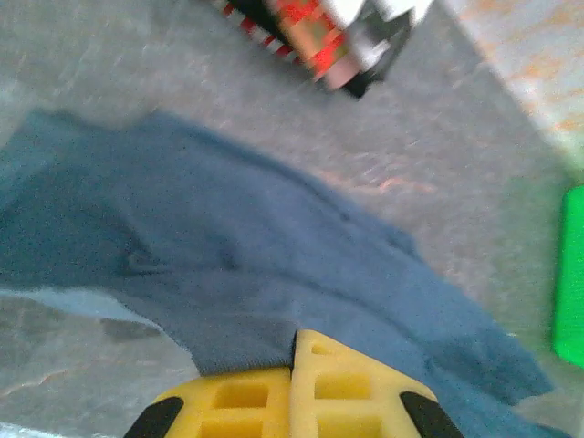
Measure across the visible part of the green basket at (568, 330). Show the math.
Actual size ~ 29.2 cm
Opposite edges: (568, 192), (568, 360)
Size in pixels = 360 - 192 = 168 px
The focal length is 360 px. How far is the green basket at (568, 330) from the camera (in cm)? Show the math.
Distance = focal length * actual size / size in pixels = 360 * 29.2 / 168 = 62.6 cm
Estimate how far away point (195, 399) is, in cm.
6.3
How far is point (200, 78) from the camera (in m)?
0.289
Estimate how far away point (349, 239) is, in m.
0.351
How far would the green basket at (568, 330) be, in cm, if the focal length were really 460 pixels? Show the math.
Distance = focal length * actual size / size in pixels = 460 * 29.2 / 168 = 80.0 cm
